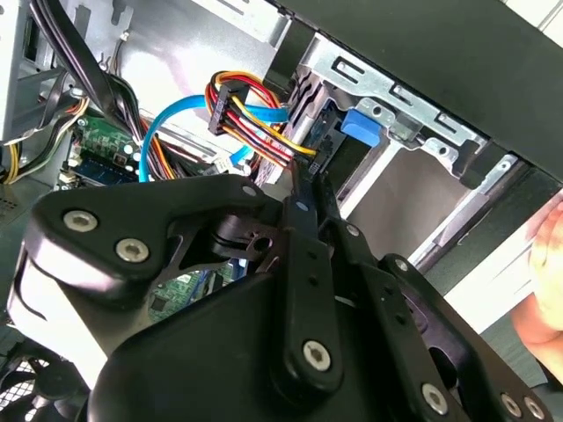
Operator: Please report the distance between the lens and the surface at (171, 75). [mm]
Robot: Approximately 291 millimeters.
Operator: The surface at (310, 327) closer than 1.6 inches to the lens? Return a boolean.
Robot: False
